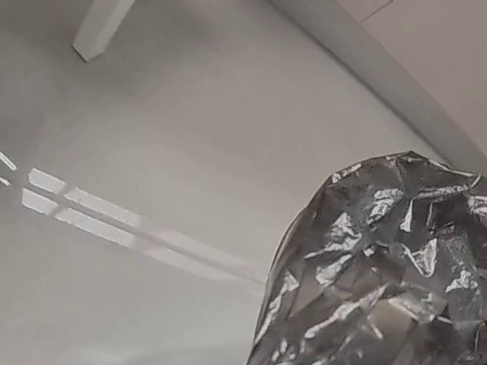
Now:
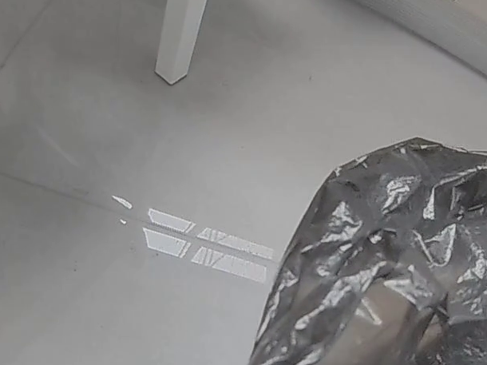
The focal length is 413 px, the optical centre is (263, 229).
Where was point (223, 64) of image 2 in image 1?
[139, 47]
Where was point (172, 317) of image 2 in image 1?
[73, 294]
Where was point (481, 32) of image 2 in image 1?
[378, 53]
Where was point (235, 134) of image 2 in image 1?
[142, 120]
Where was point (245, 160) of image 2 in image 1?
[149, 148]
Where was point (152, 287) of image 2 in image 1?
[57, 264]
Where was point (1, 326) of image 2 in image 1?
out of view
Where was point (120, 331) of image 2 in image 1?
[26, 305]
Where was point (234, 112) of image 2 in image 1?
[144, 98]
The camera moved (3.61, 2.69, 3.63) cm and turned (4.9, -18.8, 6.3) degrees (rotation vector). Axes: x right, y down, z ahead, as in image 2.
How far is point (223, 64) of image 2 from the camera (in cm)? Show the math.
Match in image 1: (139, 47)
Lens distortion: too large to triangulate
Depth ~ 46.1 cm
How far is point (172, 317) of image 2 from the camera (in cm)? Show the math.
Match in image 1: (73, 294)
Lens distortion: too large to triangulate
Depth ~ 33.8 cm
